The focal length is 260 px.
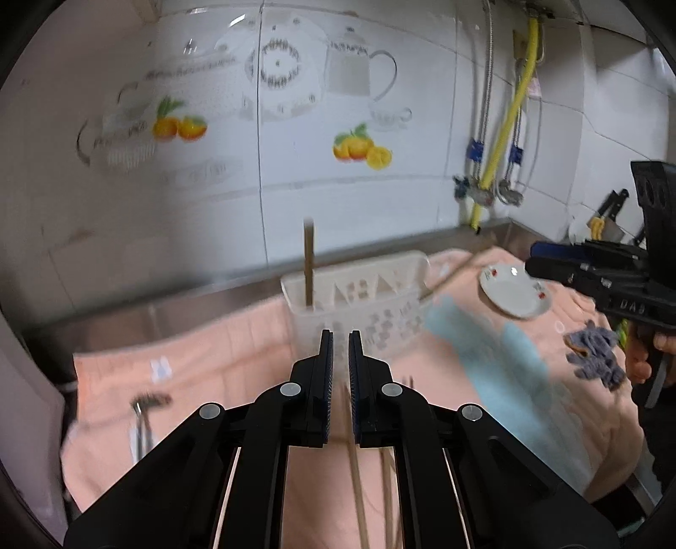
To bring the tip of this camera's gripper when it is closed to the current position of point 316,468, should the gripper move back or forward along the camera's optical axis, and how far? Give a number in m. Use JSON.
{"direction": "forward", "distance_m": 0.098}

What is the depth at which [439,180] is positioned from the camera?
43.3cm

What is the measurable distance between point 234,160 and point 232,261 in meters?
0.136

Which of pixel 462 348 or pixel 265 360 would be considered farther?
pixel 462 348

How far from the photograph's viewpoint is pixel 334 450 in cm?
24.9

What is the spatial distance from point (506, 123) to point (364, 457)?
595 mm

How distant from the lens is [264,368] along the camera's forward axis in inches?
13.46

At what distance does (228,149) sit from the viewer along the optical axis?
0.258m

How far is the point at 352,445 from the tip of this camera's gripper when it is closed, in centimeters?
20.7

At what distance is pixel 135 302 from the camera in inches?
10.69

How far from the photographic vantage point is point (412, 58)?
0.282 metres

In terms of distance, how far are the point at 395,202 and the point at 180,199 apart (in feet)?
1.059

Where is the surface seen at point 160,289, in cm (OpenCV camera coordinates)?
(-25.0, 2.2, 29.8)

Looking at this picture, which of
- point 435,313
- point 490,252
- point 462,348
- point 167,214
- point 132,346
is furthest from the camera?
point 490,252

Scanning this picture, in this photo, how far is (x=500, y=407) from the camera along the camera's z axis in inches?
11.26

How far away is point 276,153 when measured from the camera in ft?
0.947

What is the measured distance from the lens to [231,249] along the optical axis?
325mm

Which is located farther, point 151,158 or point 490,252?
point 490,252

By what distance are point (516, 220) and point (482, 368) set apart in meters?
0.476

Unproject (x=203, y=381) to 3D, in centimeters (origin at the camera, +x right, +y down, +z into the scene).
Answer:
(-18.8, 14.9, 29.9)

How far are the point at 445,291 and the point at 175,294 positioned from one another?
49.0cm

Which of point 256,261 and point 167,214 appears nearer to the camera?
point 167,214

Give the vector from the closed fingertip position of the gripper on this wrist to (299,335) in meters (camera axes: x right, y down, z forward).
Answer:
(-0.043, 0.031, 0.137)

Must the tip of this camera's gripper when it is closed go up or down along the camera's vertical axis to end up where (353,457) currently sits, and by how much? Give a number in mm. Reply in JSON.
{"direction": "down", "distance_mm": 175}

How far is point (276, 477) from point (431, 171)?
18.36 inches

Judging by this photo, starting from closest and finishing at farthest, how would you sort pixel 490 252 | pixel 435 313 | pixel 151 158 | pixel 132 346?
pixel 151 158, pixel 132 346, pixel 435 313, pixel 490 252

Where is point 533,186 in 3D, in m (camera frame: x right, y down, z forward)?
(0.509, -0.228, 0.520)
